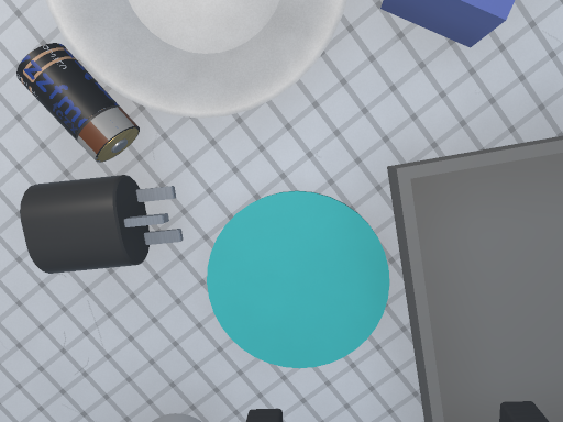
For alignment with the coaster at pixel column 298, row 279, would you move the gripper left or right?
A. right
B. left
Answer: B
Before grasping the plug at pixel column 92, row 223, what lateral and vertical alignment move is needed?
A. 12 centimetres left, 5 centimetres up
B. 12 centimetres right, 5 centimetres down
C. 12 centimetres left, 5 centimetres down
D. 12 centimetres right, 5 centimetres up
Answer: A
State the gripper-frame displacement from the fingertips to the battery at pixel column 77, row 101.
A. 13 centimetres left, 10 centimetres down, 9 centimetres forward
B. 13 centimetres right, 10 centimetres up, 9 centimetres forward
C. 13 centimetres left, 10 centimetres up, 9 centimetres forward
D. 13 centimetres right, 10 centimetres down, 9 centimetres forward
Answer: C
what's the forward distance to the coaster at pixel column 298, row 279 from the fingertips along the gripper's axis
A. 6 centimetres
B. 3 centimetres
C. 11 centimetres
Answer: C
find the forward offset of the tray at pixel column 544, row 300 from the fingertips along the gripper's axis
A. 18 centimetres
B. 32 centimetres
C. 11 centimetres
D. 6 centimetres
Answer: C
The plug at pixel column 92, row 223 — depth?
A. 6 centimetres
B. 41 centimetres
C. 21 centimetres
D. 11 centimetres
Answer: C
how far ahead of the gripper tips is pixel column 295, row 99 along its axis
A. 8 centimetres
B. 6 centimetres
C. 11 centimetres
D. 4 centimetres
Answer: C
